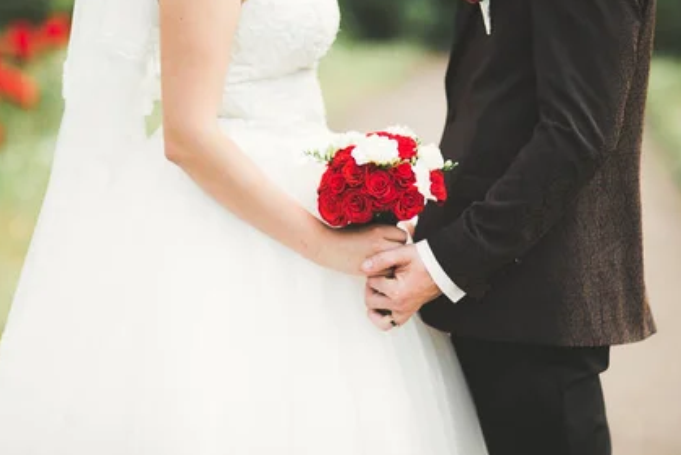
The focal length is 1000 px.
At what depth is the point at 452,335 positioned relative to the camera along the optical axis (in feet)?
8.45

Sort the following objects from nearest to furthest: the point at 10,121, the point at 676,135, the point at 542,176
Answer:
the point at 542,176 < the point at 10,121 < the point at 676,135

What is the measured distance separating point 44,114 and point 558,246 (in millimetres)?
7357

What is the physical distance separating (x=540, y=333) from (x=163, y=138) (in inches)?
40.6

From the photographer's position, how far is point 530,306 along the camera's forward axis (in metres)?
2.30

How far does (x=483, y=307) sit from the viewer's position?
7.68ft

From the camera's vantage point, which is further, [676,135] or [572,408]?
[676,135]

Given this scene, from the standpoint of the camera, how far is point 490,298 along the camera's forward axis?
92.0 inches

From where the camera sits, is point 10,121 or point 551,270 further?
point 10,121

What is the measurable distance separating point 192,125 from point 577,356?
105cm

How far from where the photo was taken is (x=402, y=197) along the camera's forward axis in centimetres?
218

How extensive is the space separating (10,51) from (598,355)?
6970mm

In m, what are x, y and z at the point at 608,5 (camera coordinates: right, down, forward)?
(0.56, -0.46, 2.08)

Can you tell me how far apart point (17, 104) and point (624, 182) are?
6659mm

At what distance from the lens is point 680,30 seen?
24.7 meters

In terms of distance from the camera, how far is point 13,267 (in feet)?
19.8

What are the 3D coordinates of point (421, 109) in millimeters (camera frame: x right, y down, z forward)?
(1007, -1457, 12384)

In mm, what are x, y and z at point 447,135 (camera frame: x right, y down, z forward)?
(265, -227, 2470)

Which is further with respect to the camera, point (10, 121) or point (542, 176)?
point (10, 121)

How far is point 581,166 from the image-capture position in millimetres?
2165

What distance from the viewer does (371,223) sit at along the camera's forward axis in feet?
7.68

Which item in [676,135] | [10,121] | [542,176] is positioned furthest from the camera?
[676,135]

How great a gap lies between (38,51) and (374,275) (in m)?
6.70
